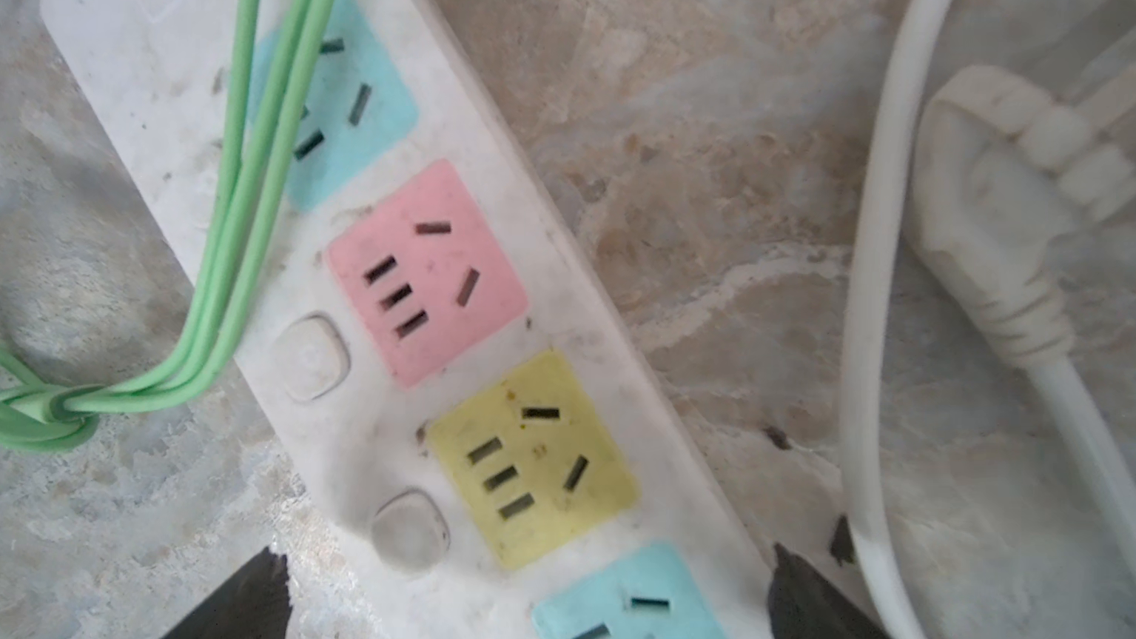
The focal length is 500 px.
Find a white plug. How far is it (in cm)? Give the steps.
Location: (1023, 175)
Edge pixels: (993, 349), (1043, 90)
Span in the image = sqrt((1043 - 993)^2 + (349 - 90)^2) = 264 px
Physical span: about 4.6 cm
Distance = focal length * physical span / span in the image = 500 * 4.6 / 264 = 8.7 cm
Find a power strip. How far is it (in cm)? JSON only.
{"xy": [555, 557], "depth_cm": 10.4}
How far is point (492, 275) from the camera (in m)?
0.102
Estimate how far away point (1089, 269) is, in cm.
11.0
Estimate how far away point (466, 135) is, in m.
0.100
